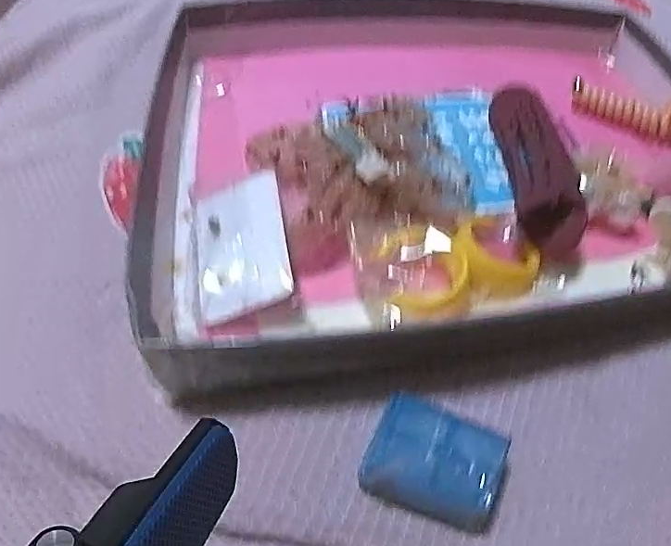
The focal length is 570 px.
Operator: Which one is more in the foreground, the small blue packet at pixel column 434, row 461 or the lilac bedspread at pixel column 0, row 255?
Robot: the small blue packet
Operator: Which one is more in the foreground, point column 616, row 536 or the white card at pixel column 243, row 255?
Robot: point column 616, row 536
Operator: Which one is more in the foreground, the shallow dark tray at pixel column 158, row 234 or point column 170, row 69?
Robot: the shallow dark tray at pixel column 158, row 234
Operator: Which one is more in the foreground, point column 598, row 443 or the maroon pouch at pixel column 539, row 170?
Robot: point column 598, row 443
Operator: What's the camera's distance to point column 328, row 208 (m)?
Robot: ~0.228 m
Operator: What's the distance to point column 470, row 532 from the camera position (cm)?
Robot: ~17.6 cm
